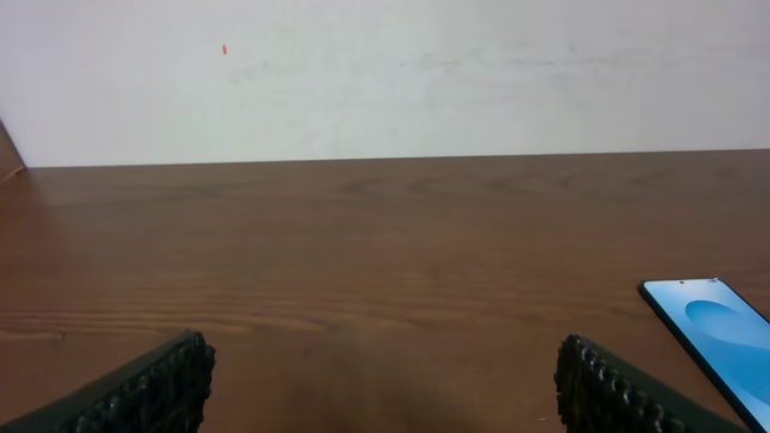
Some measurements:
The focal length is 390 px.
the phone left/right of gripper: right
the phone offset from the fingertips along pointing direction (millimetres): 161
